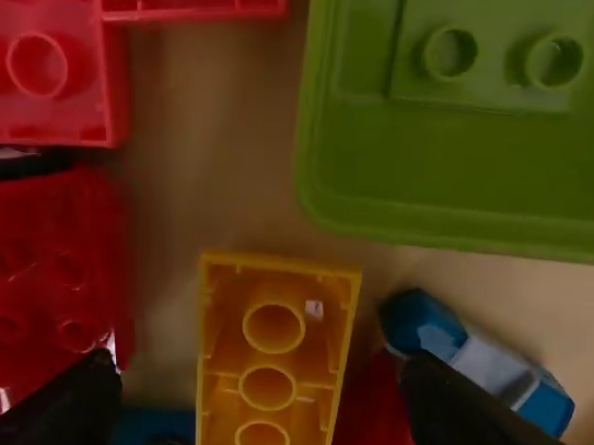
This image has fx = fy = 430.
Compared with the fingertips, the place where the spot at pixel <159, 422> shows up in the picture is lower.
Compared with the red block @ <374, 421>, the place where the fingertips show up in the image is higher.
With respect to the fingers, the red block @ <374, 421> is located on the right.
